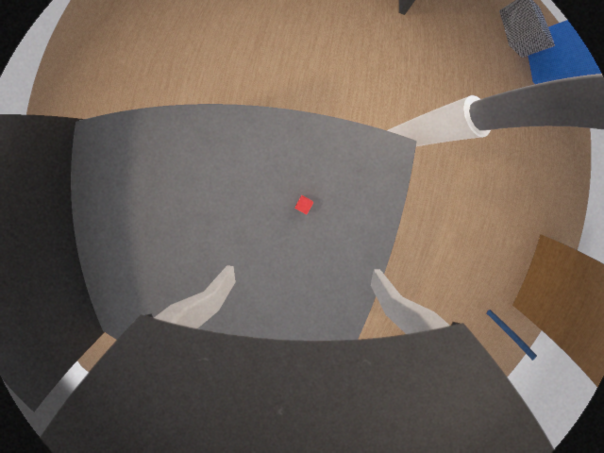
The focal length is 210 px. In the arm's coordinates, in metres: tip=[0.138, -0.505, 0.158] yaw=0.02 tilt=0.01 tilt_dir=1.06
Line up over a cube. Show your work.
Cube: at (304, 205)
Going straight down, the gripper lands at: (304, 210)
Gap right in the picture ≈ 0.000 m
Gap up in the picture ≈ 0.009 m
Picture right, in the arm's axes = (cos(yaw), sin(yaw)) = (cos(0.02), sin(0.02)) = (1.000, 0.020)
Picture up, in the arm's axes = (-sin(yaw), cos(yaw)) = (-0.020, 1.000)
Move = gap right * picture right + gap up * picture up = 0.000 * (1.000, 0.020) + 0.009 * (-0.020, 1.000) = (0.000, 0.009) m
Target = tip + move = (0.138, -0.505) + (0.000, 0.009) = (0.138, -0.496) m
Distance to move = sqrt(0.000^2 + 0.009^2) = 0.009 m
Already lined up (within 0.02 m)? 0.009 < 0.02, so yes
